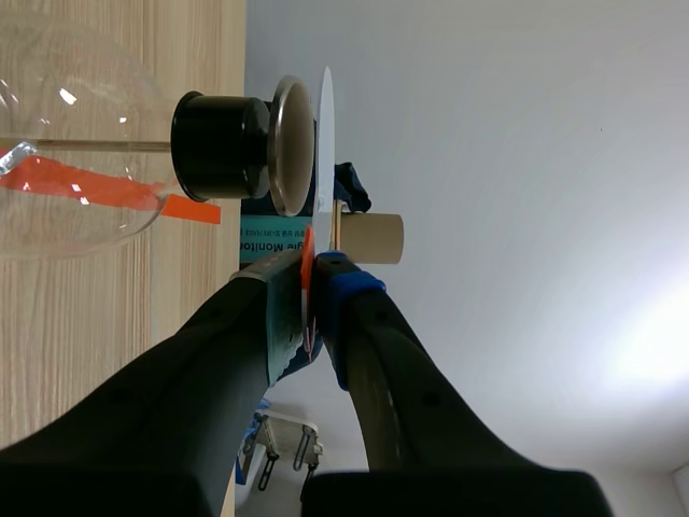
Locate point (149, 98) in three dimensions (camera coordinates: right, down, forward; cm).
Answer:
(-15.5, -12.1, 32.0)

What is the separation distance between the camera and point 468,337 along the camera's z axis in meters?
1.567

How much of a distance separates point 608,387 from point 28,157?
197.0 cm

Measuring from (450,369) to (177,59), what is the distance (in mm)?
1619

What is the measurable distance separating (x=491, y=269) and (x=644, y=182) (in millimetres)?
460

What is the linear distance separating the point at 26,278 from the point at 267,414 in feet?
6.748

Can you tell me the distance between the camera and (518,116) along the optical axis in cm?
98.7

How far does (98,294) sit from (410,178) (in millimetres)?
941

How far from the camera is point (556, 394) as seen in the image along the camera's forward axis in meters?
1.766

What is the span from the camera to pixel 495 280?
4.397 feet

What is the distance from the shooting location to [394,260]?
2.120 ft

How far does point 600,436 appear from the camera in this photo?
196.6 centimetres

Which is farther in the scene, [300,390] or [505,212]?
[300,390]

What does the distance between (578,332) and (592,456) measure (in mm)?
1101

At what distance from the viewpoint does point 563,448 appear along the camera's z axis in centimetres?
211.1

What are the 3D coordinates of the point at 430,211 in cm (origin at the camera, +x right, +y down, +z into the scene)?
(22.2, -12.6, 119.1)

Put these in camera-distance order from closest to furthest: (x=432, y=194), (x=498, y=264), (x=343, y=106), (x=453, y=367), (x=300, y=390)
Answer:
(x=343, y=106) → (x=432, y=194) → (x=498, y=264) → (x=453, y=367) → (x=300, y=390)

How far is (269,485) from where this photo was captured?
2368 mm

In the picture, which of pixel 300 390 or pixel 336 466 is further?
pixel 336 466

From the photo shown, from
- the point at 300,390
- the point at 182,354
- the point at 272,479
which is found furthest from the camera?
the point at 272,479

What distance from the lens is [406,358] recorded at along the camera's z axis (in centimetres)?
7.5

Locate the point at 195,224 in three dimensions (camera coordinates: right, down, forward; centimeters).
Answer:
(-15.0, -3.0, 40.4)

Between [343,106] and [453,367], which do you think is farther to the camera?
[453,367]
